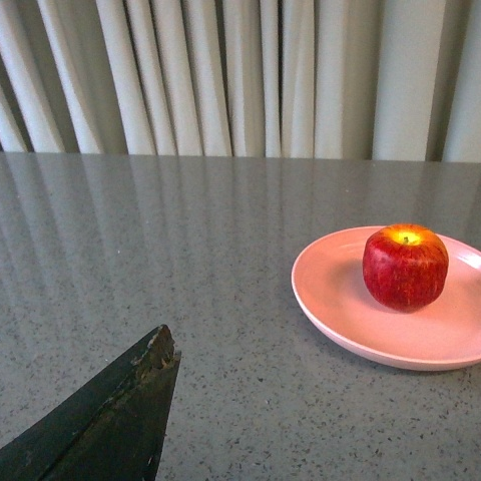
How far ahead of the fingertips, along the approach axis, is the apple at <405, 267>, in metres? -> approx. 0.183 m
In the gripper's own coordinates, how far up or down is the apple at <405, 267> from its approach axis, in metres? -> 0.100 m down
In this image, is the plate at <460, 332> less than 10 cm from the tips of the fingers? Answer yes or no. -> no
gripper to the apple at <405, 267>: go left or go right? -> right
